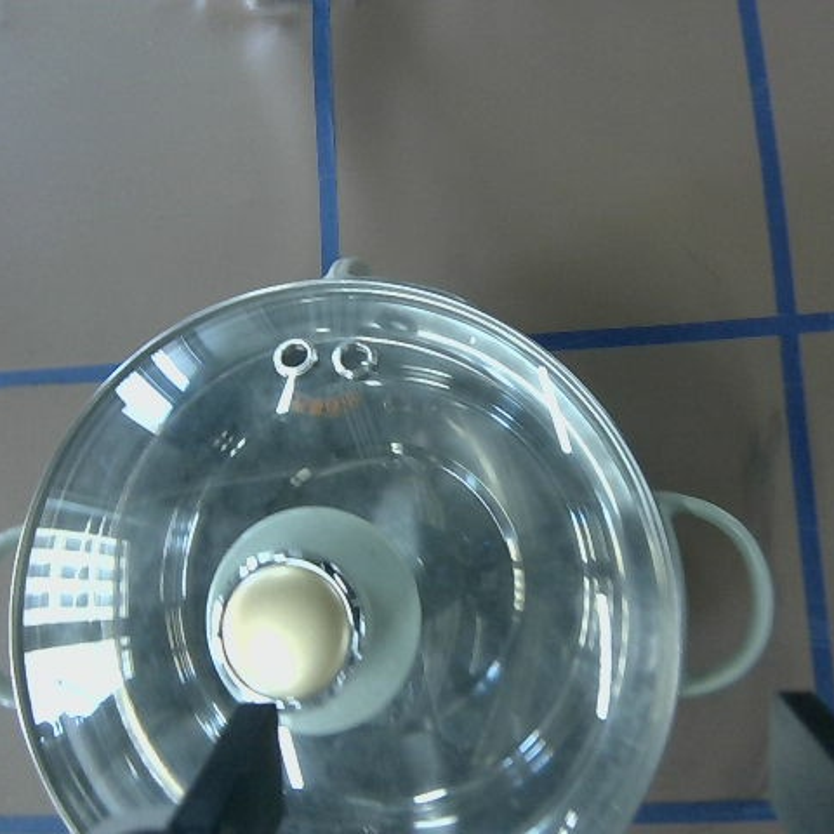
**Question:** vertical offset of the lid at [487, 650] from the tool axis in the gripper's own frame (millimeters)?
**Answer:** 65 down

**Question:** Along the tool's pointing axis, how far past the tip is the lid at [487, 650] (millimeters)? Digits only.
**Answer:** 196

